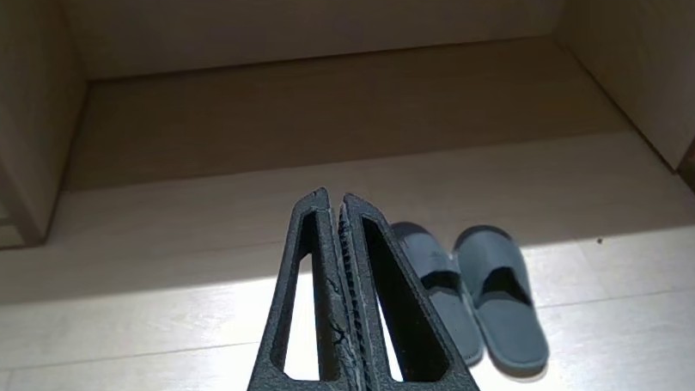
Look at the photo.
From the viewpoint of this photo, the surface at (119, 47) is 126.7 cm away.
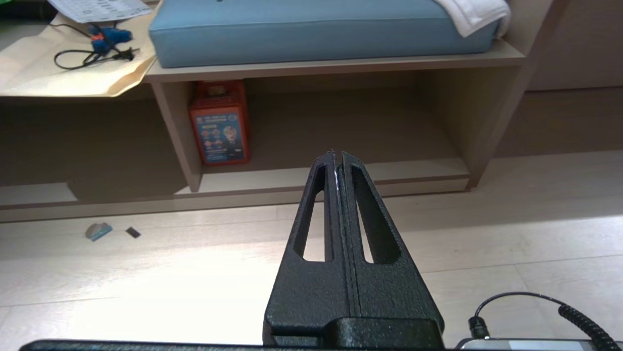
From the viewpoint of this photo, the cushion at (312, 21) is 64.3 cm away.
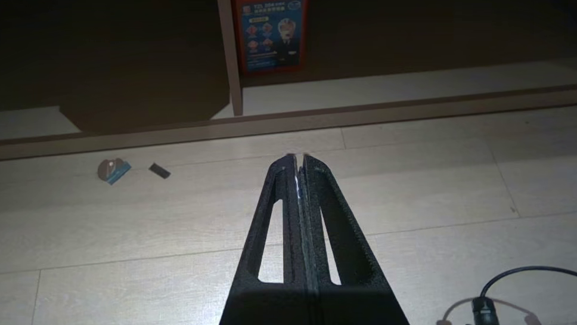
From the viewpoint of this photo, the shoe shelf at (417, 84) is 83.8 cm away.
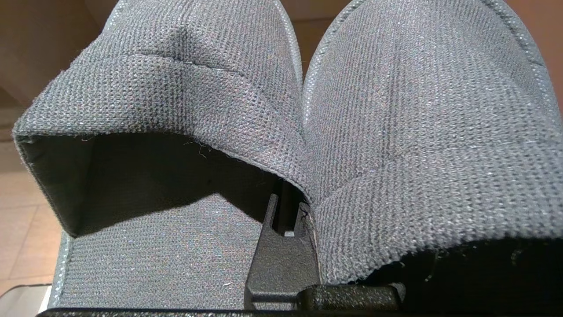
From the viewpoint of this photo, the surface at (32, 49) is 83.4 cm away.
